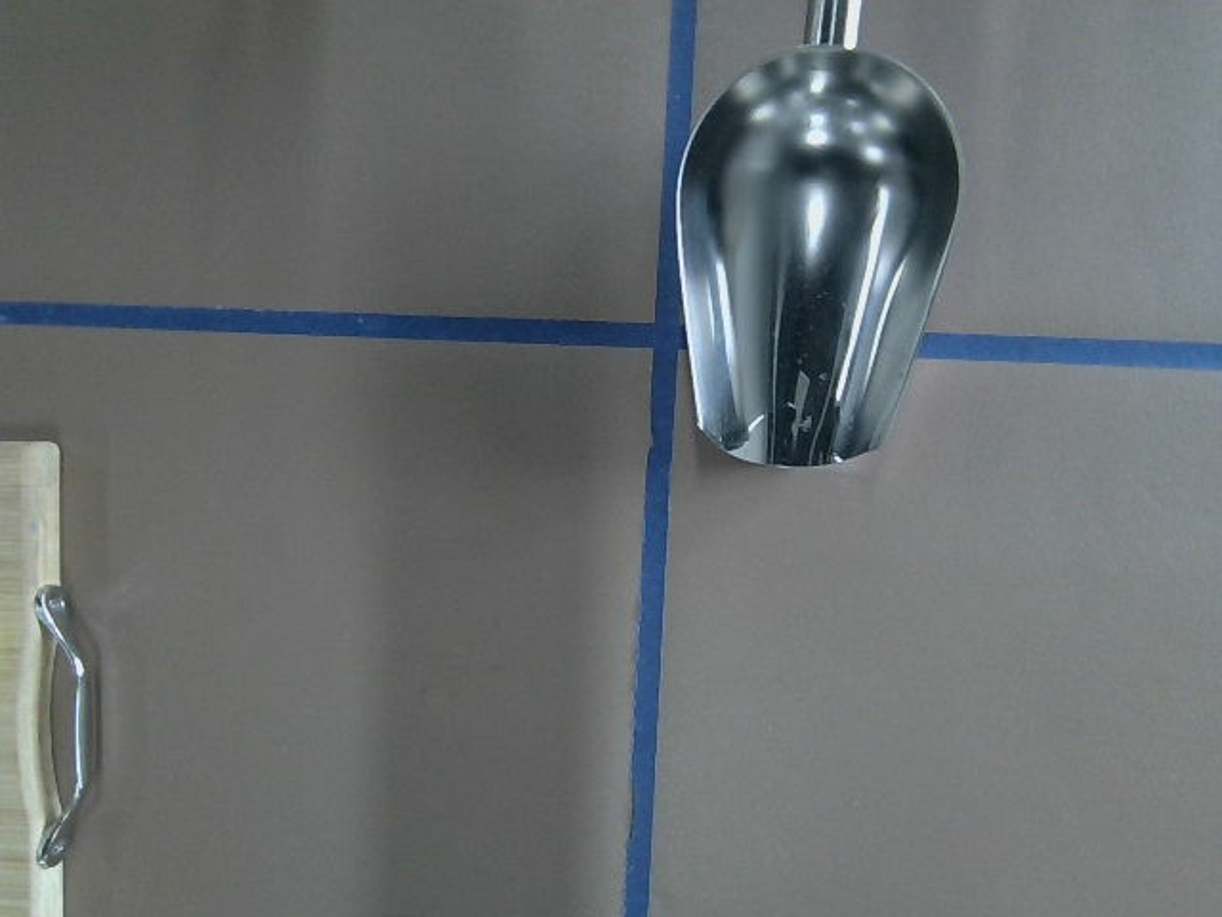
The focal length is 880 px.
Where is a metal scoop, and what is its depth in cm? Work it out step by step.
Location: (816, 249)
Opposite edges: (676, 234), (951, 234)
Apparent span = 951 - 676 = 275 px
Real span ≈ 9.5 cm
Distance = focal length × real span / apparent span = 880 × 9.5 / 275 = 30.4 cm
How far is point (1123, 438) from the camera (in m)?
0.337
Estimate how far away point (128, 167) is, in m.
0.376
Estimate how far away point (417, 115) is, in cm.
36.3
